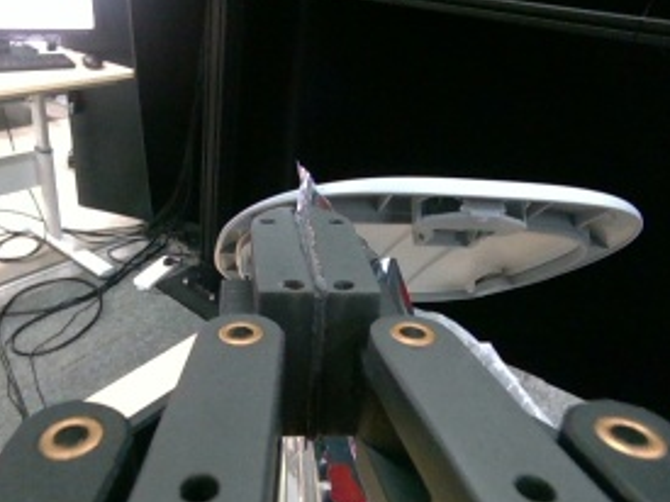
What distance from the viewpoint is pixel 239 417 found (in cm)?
6.0

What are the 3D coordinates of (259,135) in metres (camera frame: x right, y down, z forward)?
(-0.227, -0.341, 1.552)

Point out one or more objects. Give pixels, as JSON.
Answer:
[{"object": "foil", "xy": [305, 191]}]

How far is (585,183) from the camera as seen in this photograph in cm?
112.0

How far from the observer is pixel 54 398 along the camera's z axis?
52.46 inches

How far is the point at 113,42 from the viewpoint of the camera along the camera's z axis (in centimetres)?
167.4

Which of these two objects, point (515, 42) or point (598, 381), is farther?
point (598, 381)

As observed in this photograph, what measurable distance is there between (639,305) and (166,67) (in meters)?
1.44

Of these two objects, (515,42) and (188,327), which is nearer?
(515,42)

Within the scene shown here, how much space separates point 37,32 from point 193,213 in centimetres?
79.9

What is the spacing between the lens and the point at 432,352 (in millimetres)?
75

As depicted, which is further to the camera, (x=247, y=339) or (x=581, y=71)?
(x=581, y=71)

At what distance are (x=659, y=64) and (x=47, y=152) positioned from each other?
6.039 feet

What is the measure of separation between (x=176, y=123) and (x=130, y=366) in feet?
2.78

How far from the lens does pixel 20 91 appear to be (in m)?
1.31

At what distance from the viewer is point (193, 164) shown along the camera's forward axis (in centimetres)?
188.8

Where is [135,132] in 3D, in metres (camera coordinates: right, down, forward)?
(-0.704, -0.416, 1.790)

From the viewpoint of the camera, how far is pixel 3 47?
1550 millimetres
